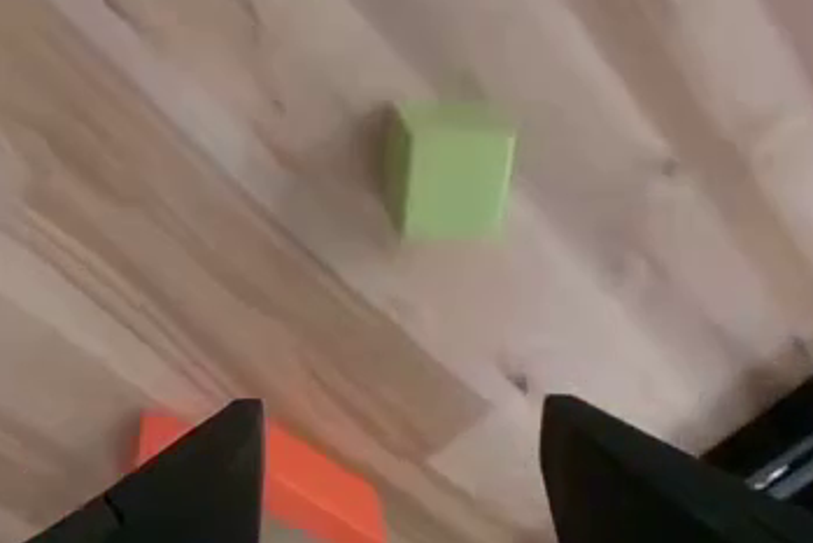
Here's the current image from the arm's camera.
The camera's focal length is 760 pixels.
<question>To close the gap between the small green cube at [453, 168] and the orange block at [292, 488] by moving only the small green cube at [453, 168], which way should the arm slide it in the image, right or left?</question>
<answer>left</answer>
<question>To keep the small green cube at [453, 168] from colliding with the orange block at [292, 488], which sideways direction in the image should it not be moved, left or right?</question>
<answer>left</answer>
